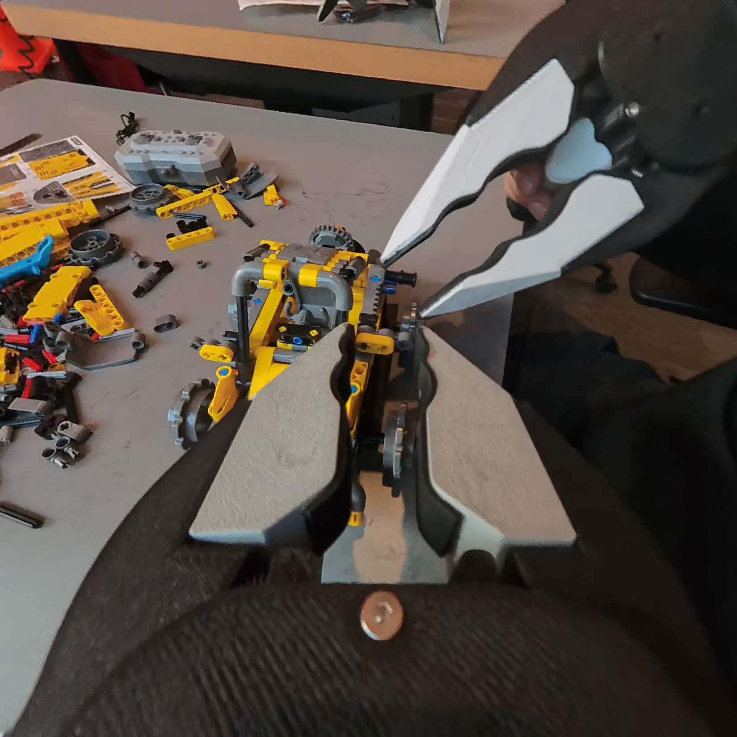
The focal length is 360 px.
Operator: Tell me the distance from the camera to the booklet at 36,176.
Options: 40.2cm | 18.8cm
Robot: 40.2cm
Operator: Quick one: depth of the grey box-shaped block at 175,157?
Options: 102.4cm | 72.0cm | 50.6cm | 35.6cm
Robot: 35.6cm
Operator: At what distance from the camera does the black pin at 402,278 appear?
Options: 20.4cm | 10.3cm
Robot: 20.4cm
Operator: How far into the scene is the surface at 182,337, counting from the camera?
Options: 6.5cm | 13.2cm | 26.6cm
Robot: 26.6cm
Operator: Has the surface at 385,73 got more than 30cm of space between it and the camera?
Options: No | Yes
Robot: Yes
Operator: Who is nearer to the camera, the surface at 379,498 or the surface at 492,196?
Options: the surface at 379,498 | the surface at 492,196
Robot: the surface at 379,498
